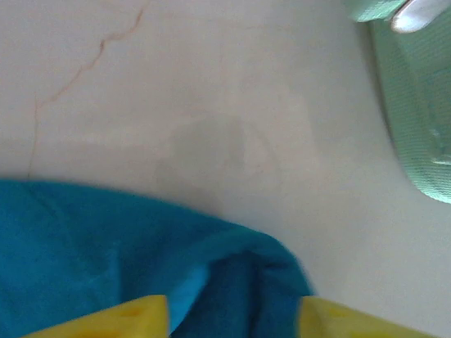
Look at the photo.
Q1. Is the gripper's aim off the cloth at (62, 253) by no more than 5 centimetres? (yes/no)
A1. no

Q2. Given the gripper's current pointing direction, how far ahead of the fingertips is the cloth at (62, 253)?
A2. ~32 millimetres

